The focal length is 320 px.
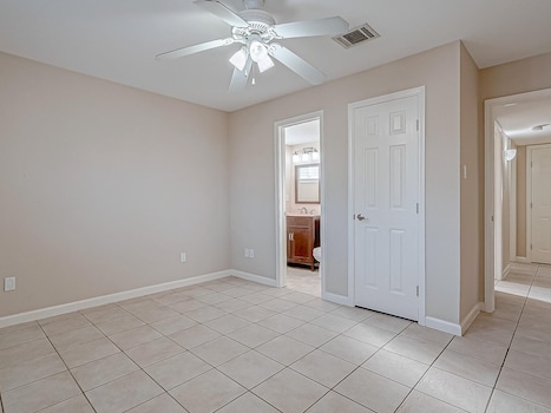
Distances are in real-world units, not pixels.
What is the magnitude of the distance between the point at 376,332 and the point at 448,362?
0.62 meters

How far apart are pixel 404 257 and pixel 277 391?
1782mm

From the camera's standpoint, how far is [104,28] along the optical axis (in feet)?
7.97

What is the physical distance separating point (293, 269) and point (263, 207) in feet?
4.94

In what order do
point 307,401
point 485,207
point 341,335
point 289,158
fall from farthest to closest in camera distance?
point 289,158 → point 485,207 → point 341,335 → point 307,401

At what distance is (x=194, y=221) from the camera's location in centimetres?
446

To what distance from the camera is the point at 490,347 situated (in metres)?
2.58

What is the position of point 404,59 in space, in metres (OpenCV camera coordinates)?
(1.21, -1.40, 3.02)

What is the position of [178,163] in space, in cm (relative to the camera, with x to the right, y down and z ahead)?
(-131, -59, 426)

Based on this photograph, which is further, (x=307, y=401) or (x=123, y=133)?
(x=123, y=133)

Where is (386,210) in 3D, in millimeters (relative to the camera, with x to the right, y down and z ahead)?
(1102, 35, 3228)

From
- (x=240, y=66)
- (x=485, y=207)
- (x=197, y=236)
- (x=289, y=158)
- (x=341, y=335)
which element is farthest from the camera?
(x=289, y=158)

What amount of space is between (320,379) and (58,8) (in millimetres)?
3100

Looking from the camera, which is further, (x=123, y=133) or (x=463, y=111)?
(x=123, y=133)

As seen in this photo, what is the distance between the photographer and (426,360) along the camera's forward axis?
7.79 ft

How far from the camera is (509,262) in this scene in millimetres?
5591

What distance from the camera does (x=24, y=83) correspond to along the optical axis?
2.93 m

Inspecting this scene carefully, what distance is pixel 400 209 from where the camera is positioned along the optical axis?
10.3ft

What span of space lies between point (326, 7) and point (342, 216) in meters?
2.07

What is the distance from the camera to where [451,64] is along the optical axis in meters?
2.75

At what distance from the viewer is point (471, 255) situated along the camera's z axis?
3.08 meters

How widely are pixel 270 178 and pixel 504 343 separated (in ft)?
9.64

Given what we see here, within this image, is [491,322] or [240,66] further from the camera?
[491,322]
